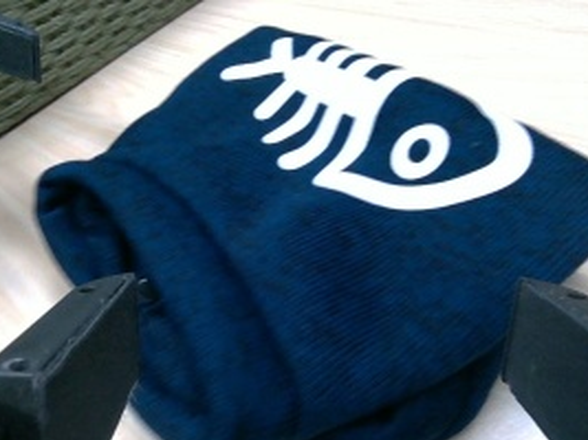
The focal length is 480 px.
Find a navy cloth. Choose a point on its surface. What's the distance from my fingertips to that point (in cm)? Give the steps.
Where the fingertips would meet: pixel (312, 291), depth ≈ 11.2 cm
Navy cloth: pixel (331, 207), depth ≈ 17.1 cm
Forward = object depth - fingertip depth = 17.1 - 11.2 = 5.9 cm
Right of the fingertips ≈ 1.1 cm
Down from the fingertips ≈ -2.6 cm
Total distance = sqrt(forward^2 + right^2 + down^2) = sqrt(5.9^2 + 1.1^2 + (-2.6)^2) = 6.5 cm
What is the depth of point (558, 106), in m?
0.236
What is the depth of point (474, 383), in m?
0.145
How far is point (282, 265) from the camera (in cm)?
15.2
